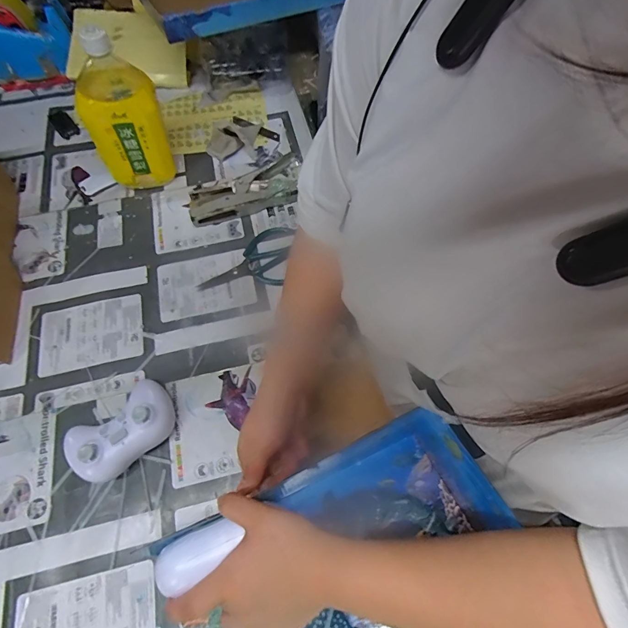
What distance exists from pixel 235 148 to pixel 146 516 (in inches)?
20.88

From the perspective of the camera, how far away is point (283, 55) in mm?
615

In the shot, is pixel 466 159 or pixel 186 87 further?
pixel 186 87

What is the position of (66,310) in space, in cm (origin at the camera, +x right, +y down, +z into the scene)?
(-33.5, -0.5, 47.2)

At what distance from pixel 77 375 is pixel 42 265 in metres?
0.186

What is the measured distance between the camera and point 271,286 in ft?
1.598

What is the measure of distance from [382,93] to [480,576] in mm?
278

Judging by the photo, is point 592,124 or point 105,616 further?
point 105,616

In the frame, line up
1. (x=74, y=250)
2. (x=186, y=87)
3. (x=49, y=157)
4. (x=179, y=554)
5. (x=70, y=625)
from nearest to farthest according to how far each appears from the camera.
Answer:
(x=179, y=554), (x=70, y=625), (x=74, y=250), (x=49, y=157), (x=186, y=87)

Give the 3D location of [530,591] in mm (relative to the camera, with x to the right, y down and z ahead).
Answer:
(116, 149, 198)

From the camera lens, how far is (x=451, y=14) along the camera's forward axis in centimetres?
15.5

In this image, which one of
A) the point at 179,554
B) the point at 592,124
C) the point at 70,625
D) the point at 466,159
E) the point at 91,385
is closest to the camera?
the point at 592,124

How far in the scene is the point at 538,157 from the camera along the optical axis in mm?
143

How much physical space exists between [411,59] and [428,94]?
0.020 meters

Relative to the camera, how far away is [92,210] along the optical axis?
0.545 meters

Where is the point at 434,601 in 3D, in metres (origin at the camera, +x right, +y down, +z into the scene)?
(0.070, 0.168, 0.215)

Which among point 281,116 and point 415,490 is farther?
point 281,116

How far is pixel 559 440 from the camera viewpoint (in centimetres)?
14.6

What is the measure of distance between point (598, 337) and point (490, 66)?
117 mm

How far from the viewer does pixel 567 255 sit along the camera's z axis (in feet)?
0.454

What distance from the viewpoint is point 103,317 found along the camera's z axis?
0.469m

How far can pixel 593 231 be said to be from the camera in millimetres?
131

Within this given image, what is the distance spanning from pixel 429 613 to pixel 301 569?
0.084 m
